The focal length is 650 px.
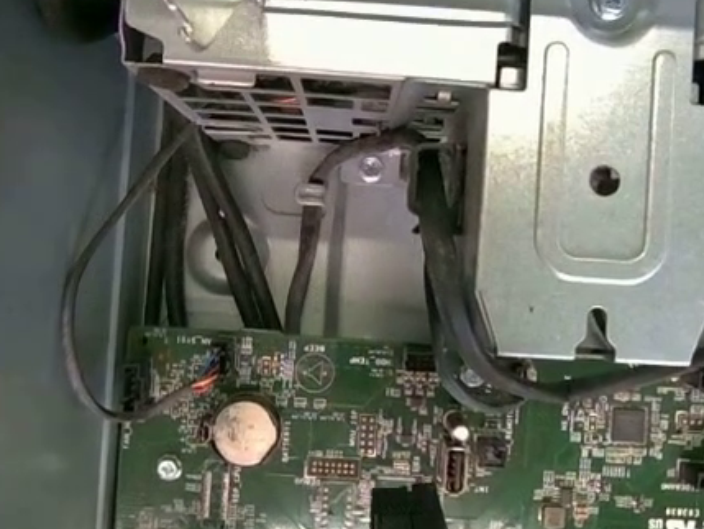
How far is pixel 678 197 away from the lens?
4.98 inches

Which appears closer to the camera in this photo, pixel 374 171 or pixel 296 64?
pixel 296 64

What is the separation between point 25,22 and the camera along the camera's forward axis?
13.8 centimetres

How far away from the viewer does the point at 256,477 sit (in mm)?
209

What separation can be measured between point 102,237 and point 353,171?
8.3 centimetres

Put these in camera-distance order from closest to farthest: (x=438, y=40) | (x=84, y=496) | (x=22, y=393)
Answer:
(x=438, y=40) < (x=22, y=393) < (x=84, y=496)

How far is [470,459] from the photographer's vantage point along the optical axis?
0.684ft

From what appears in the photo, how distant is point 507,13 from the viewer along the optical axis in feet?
0.416

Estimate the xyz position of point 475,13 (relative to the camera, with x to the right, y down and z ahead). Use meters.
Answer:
(0.024, -0.050, 0.127)

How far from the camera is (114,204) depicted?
19.1 cm

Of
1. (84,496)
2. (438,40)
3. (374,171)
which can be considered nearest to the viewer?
(438,40)

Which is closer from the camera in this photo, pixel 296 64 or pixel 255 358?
pixel 296 64

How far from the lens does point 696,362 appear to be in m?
0.198

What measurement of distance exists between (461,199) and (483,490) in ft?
0.364

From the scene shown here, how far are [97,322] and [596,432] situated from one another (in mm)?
158

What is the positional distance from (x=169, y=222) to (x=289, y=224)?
40 millimetres

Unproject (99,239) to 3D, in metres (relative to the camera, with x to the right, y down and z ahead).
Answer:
(-0.067, -0.007, 0.175)

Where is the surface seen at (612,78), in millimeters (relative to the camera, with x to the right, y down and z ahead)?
(52, -37, 126)

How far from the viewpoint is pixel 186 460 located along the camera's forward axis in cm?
20.9

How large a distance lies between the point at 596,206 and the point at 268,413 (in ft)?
0.395

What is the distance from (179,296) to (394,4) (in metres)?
0.132

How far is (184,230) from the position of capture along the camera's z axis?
0.225 meters

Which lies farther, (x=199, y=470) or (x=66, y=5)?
(x=199, y=470)
